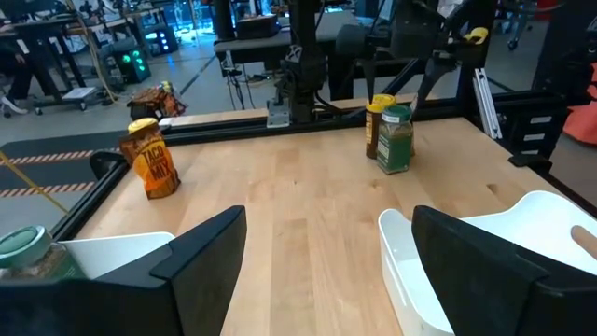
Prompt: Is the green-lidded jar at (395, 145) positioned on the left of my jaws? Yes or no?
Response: no

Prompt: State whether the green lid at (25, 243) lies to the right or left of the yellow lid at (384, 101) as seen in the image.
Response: left

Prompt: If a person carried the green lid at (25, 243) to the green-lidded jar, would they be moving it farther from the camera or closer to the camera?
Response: farther

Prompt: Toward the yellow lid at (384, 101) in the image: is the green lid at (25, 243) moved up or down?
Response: up

